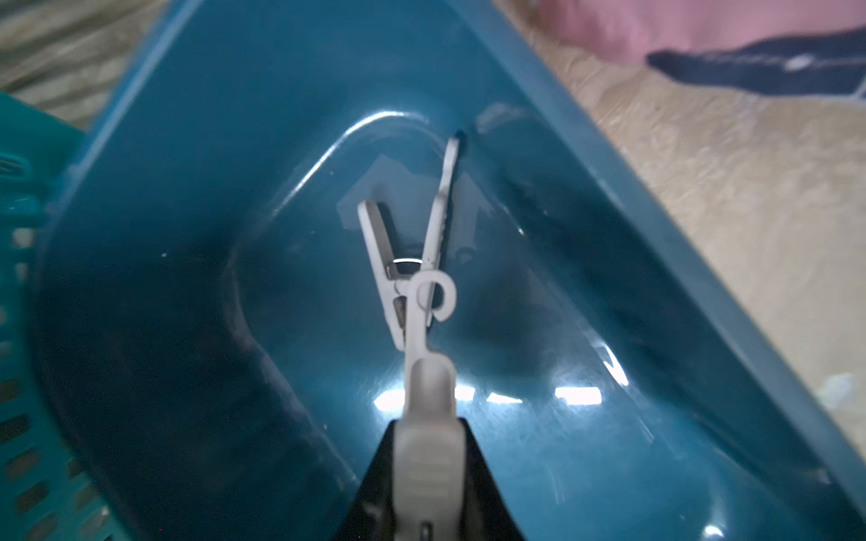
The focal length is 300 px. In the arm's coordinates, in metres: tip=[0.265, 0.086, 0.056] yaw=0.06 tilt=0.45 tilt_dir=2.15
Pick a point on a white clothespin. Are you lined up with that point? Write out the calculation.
White clothespin: at (427, 375)
Spot straight below the gripper: (430, 441)
Gap right in the image ≈ 0.001 m
Gap up in the image ≈ 0.024 m
Image right, in the arm's axes = (cos(yaw), sin(yaw)) = (cos(0.06), sin(0.06)) = (0.998, 0.060)
Image up, in the arm's axes = (-sin(yaw), cos(yaw)) = (-0.060, 0.998)
Move = gap right · image right + gap up · image up = 0.001 · (0.998, 0.060) + 0.024 · (-0.060, 0.998) = (0.000, 0.024) m
New position = tip + move = (0.265, 0.086) + (0.000, 0.024) = (0.265, 0.110) m
Distance to move = √(0.000² + 0.024²) = 0.024 m
Lined up (within 0.02 m)? 0.024 ≥ 0.02, so no
